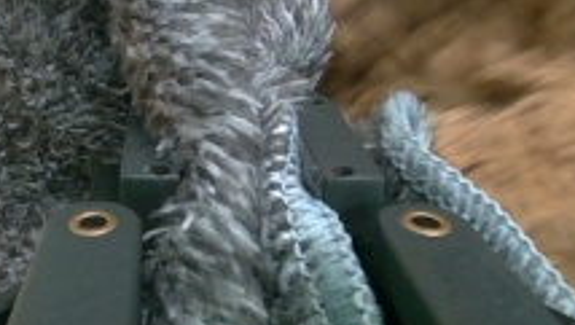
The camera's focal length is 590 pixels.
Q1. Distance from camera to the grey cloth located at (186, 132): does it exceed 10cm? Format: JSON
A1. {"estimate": false}

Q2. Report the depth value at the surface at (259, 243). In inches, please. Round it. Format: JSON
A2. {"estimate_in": 3}

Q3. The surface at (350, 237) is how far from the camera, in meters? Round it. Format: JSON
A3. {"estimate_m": 0.08}

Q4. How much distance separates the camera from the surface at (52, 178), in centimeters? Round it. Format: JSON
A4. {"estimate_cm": 12}

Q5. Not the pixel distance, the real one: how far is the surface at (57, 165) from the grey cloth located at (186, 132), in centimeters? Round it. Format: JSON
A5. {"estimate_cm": 5}

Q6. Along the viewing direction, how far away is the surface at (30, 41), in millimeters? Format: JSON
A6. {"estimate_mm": 123}

